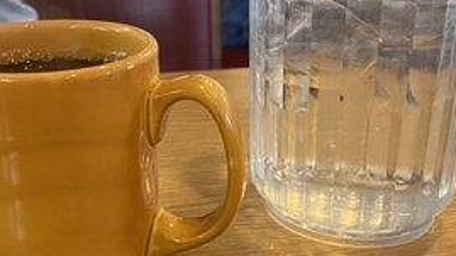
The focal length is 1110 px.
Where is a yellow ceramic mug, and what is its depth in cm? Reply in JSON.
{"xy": [63, 163], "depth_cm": 40.8}
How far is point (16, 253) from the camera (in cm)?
41.8
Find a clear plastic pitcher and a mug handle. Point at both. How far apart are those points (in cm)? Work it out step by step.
Clear plastic pitcher: pixel (370, 24), depth ~ 48.9 cm
Mug handle: pixel (236, 165), depth ~ 43.3 cm
Gap in the image plane ~ 8.6 cm
Depth gap = 48.9 - 43.3 = 5.6 cm
Distance = sqrt(gap in the image plane**2 + depth gap**2) = sqrt(8.6**2 + 5.6**2) = 10.3 cm
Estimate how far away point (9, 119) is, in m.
0.402
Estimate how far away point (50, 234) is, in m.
0.415
